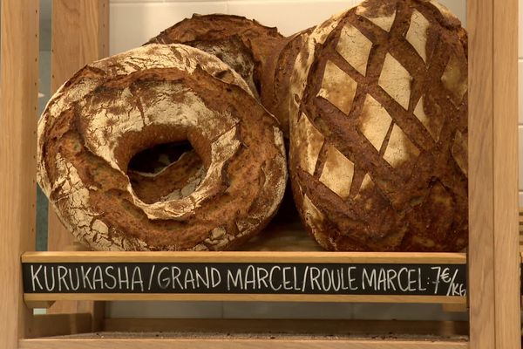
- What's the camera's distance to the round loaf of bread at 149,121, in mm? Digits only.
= 1814
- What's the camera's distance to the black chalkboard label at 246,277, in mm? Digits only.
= 1603
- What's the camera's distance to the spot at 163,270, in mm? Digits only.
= 1618
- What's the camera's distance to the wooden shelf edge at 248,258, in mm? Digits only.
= 1596
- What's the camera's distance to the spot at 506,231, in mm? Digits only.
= 1555
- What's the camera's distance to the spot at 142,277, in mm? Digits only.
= 1623
